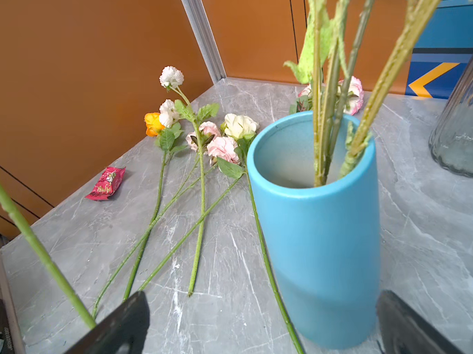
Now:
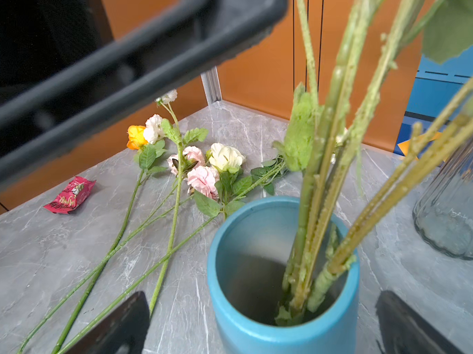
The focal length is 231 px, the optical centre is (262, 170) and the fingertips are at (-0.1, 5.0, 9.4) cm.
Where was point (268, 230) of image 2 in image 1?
[292, 149]
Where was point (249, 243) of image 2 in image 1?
[277, 163]
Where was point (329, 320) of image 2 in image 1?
[352, 177]
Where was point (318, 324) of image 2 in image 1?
[342, 181]
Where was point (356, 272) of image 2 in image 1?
[372, 147]
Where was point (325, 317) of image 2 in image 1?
[348, 176]
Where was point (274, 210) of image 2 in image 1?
[295, 127]
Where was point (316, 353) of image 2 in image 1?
[343, 206]
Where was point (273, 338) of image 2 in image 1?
[306, 196]
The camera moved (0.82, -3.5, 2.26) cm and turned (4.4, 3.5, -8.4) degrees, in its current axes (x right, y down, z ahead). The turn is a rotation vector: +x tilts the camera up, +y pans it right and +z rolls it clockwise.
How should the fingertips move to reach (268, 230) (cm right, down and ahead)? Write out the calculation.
Same point in image 1: (292, 149)
Lens distortion: small, but non-square pixels can throw off triangulation
Depth by eye ≈ 14.1 cm
Right of the camera ≈ 0.4 cm
Down from the camera ≈ 3.4 cm
From the fingertips = (right, down, depth) - fingertips = (0.4, 3.4, 14.1) - (-0.1, 5.0, 9.4) = (0.5, -1.6, 4.7) cm
If I closed now, would that point be between the fingertips? no
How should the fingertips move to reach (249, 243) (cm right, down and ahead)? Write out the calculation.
Same point in image 1: (277, 163)
Lens distortion: small, but non-square pixels can throw off triangulation
Depth by eye ≈ 13.8 cm
Right of the camera ≈ -0.8 cm
Down from the camera ≈ 4.1 cm
From the fingertips = (right, down, depth) - fingertips = (-0.8, 4.1, 13.8) - (-0.1, 5.0, 9.4) = (-0.7, -0.9, 4.4) cm
If I closed now, would that point be between the fingertips? no
